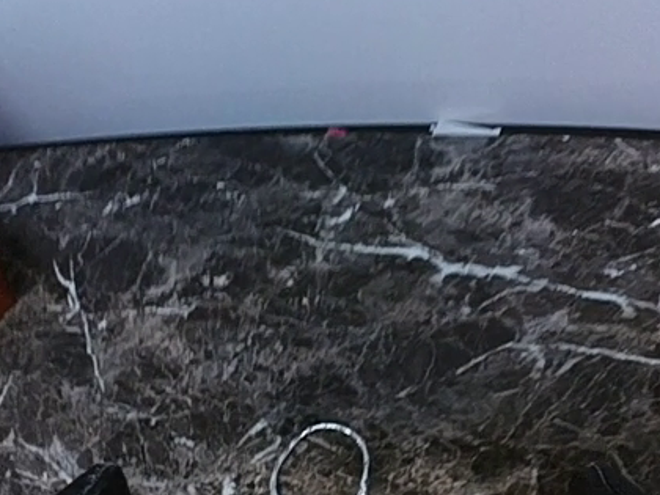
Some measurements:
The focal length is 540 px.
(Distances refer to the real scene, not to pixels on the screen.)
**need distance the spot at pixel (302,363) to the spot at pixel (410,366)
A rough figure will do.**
~3 in

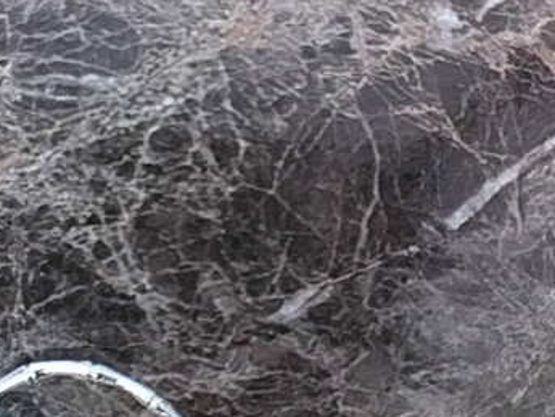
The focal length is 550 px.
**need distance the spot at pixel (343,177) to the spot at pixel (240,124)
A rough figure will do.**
~1 in

